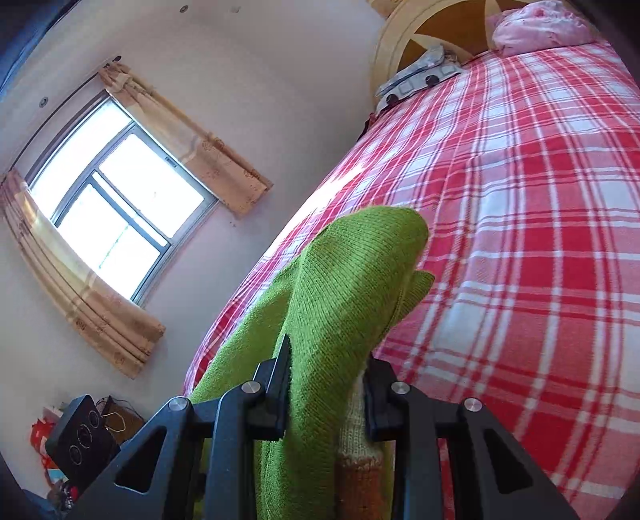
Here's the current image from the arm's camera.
Pixel [173, 214] — depth?
a: 87 centimetres b: 139 centimetres
Answer:
b
Camera distance of pixel [362, 185]?
a: 53 centimetres b: 102 centimetres
Answer:
a
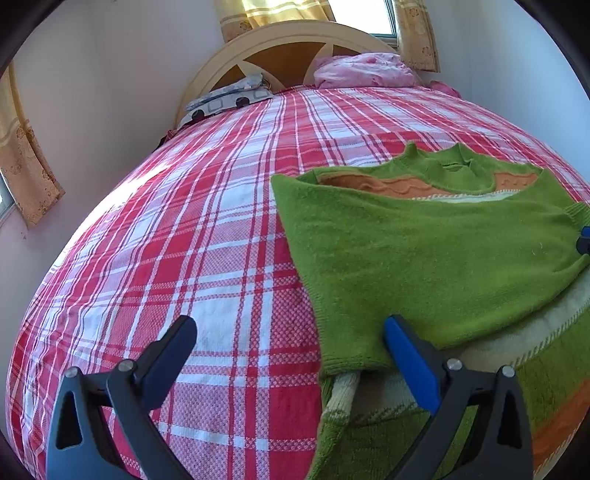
Pixel [425, 345] — depth?
a: 52 centimetres b: 7 centimetres c: 27 centimetres d: 14 centimetres
Answer:
b
Camera distance of pixel [104, 184]?
a: 61 centimetres b: 117 centimetres c: 32 centimetres d: 222 centimetres
Answer:
b
